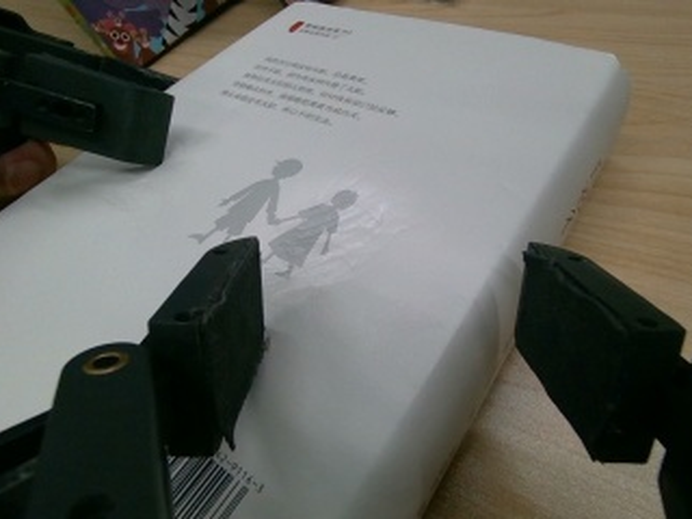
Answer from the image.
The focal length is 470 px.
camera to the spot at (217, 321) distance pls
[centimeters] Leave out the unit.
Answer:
7.0
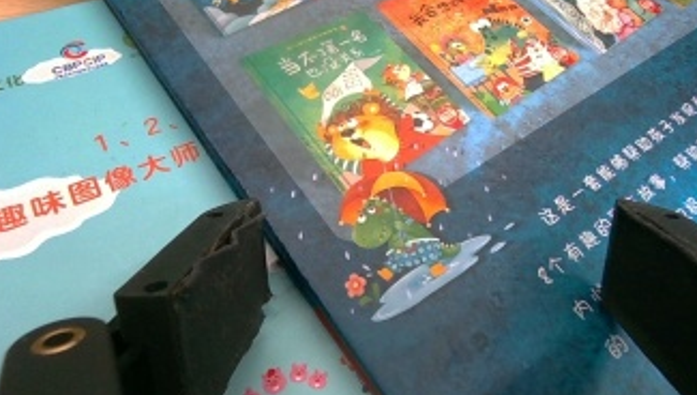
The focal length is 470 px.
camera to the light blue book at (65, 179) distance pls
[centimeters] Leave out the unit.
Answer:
11.6
